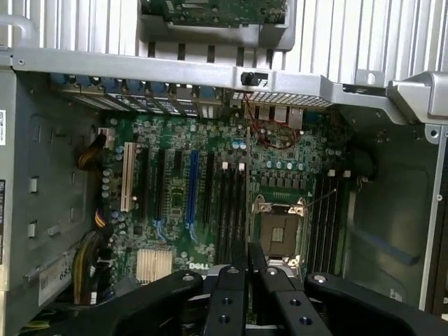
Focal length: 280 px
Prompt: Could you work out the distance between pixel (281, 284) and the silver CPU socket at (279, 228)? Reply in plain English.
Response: About 27 cm, straight-line.

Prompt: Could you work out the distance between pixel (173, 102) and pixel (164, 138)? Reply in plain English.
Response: About 9 cm, straight-line.

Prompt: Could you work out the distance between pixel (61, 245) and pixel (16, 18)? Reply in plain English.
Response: About 21 cm, straight-line.

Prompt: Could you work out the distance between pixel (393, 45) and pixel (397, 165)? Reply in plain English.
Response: About 20 cm, straight-line.

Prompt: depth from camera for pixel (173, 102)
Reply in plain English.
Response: I'd estimate 26 cm.

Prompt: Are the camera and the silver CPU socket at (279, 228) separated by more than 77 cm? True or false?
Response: false

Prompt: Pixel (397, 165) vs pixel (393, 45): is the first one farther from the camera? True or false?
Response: false

